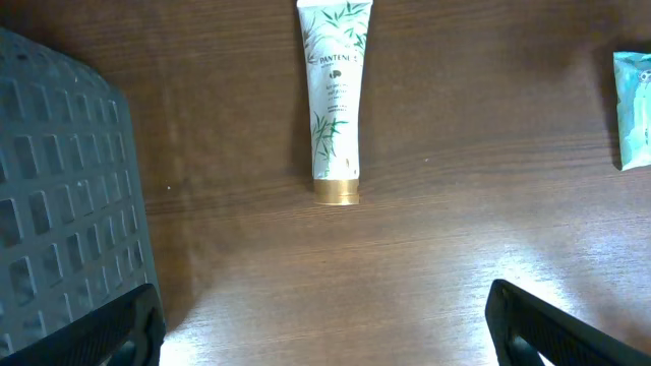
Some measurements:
**Give the fingertip-relative position of the small teal Kleenex pack located at column 632, row 62, gripper frame. In inches, please. Use signs: + is right and up and forward.**
[12.7, 1.4, 11.7]

**In 3D, how far are the fingertips from the grey slatted basket located at column 75, row 248? In inches, please.**
9.4

**Tell me if the tool tip is pointed at the tube located at column 336, row 19 with no more than 1 inch of miss.**
No

**What distance along the pointing axis separates the jaws from the tube located at column 336, row 19? In inches, please.**
11.8

